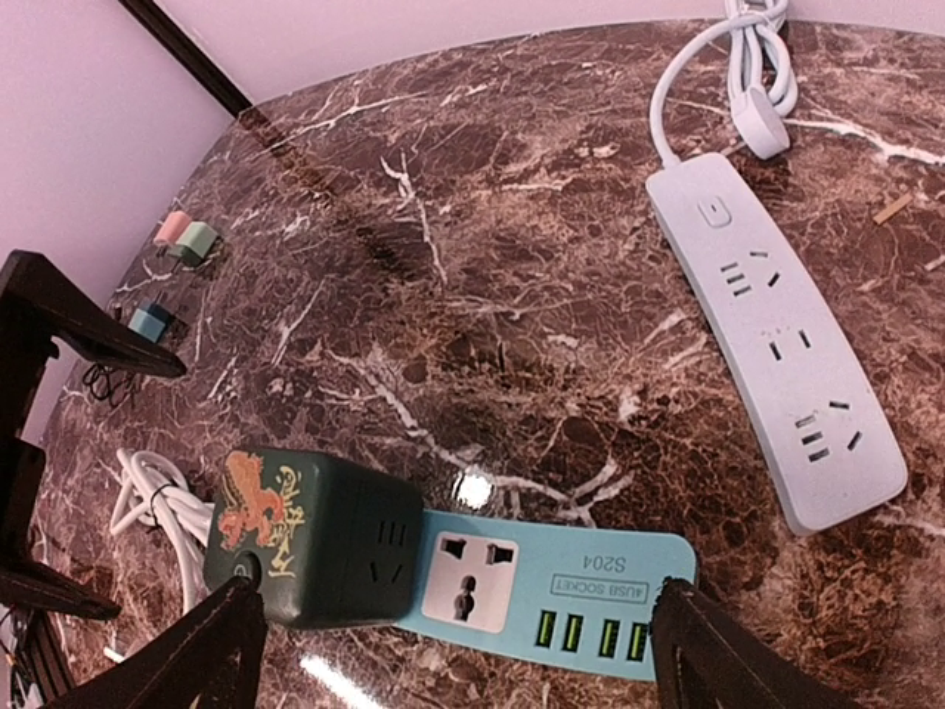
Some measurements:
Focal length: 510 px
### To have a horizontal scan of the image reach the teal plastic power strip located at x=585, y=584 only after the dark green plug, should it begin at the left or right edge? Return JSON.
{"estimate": "left"}

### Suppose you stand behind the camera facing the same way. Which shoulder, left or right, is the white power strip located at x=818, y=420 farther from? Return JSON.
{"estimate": "left"}

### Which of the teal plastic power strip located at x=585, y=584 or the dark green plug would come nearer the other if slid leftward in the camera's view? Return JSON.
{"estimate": "the teal plastic power strip"}

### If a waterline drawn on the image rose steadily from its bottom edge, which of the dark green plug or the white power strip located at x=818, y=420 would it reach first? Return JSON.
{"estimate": "the dark green plug"}

